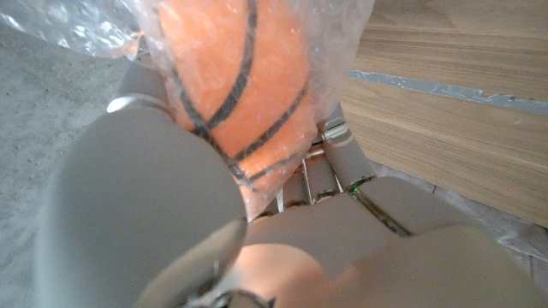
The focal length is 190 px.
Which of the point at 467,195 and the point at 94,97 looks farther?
the point at 94,97

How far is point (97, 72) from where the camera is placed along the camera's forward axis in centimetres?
62.8

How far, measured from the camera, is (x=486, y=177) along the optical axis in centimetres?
33.5

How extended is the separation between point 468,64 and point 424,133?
0.449 feet

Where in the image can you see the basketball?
[244, 78]

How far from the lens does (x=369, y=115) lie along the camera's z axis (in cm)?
37.3

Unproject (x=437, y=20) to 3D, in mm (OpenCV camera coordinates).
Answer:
(178, -135, 201)

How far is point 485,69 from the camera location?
214 mm

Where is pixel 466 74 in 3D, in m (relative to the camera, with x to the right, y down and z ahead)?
(0.234, -0.093, 0.227)

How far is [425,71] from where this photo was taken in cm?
24.9

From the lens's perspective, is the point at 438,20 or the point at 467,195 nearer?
the point at 438,20

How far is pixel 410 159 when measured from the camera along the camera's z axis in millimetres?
410

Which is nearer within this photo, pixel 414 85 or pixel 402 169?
pixel 414 85

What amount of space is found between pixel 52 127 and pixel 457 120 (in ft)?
3.286

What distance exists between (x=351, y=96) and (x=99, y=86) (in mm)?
774

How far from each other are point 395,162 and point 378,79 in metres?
0.230

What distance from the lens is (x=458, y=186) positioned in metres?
0.396

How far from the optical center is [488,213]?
387 millimetres
